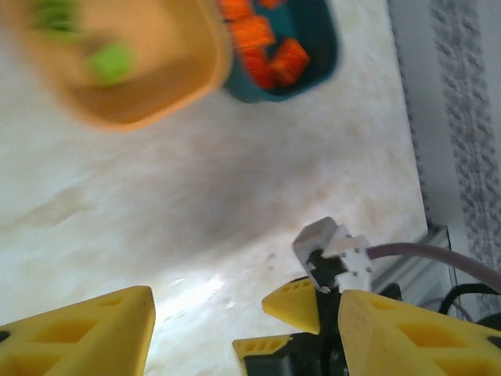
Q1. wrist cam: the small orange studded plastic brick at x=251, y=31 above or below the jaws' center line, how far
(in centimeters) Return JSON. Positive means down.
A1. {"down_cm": -8.2}

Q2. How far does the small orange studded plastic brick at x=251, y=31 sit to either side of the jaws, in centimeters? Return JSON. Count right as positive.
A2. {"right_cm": 0.4}

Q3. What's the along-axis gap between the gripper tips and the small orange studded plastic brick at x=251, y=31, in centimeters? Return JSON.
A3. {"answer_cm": 34.1}

